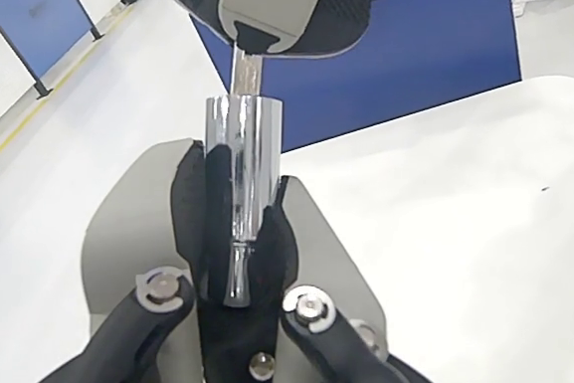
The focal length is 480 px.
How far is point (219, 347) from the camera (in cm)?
11.0
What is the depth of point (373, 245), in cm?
48.5
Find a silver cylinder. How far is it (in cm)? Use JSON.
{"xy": [238, 122], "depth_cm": 11.8}
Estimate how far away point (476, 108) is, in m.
0.59
